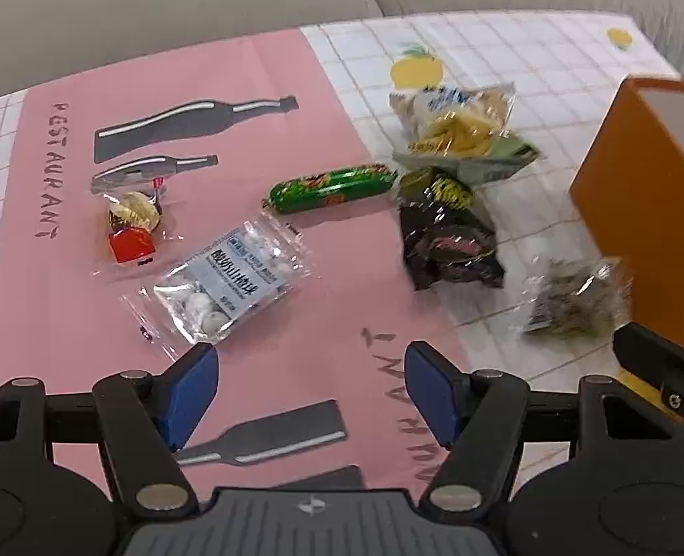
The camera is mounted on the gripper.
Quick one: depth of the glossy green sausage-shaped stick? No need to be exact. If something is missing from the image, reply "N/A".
325 millimeters, roughly.
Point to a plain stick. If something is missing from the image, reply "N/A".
N/A
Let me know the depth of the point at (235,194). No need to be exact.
I'd estimate 341 millimeters.
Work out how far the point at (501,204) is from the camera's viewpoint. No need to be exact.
It's 352 millimeters away.
